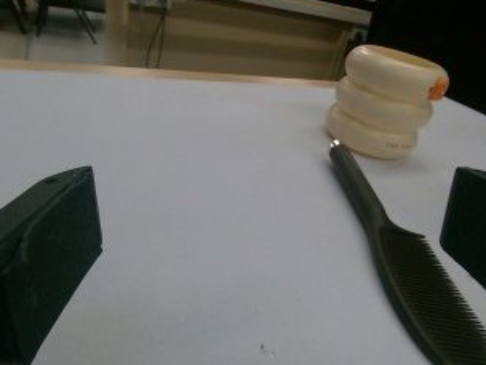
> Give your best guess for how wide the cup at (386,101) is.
~9.9cm
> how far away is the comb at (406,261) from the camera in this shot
~22.6cm
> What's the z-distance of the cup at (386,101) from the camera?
~34.0cm
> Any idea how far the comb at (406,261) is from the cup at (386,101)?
~17.5cm
